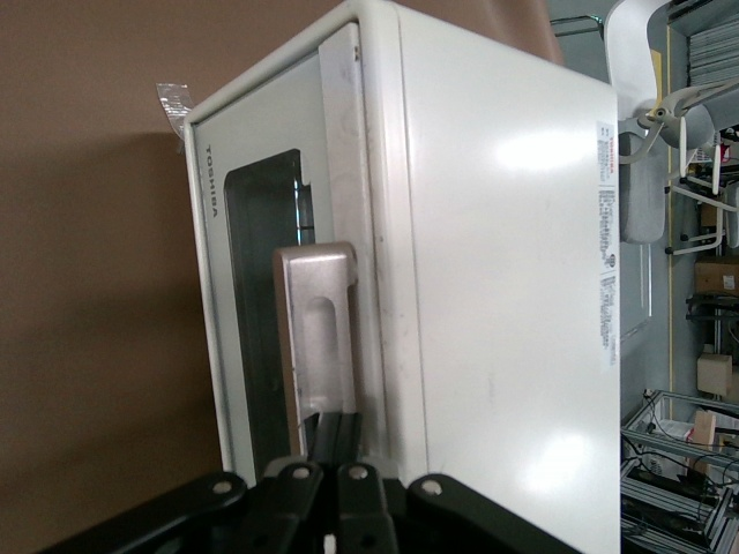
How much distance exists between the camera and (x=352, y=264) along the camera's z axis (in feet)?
0.517

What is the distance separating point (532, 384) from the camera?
0.699 feet

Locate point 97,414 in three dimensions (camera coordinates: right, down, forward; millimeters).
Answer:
(-170, 84, 271)

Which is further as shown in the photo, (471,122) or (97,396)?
(97,396)

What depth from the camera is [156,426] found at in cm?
29.4

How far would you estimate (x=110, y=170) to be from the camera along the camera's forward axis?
27.2cm

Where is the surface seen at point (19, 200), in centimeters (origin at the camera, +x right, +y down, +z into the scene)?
(-19.6, -4.3, 24.3)

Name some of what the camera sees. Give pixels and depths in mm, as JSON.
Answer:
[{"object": "oven door", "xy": [260, 290], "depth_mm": 229}]

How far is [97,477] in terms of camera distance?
27.2 centimetres

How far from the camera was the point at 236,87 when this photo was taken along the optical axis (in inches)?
8.57

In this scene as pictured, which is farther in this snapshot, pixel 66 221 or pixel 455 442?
pixel 66 221

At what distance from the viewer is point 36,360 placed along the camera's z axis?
0.250 meters

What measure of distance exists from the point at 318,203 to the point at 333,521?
0.365 ft

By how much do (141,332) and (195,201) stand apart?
93 millimetres

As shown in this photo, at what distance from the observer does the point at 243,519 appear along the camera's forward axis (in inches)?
3.22

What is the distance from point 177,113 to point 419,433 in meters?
0.260

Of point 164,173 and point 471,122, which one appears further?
point 164,173

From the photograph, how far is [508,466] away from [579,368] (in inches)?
3.07
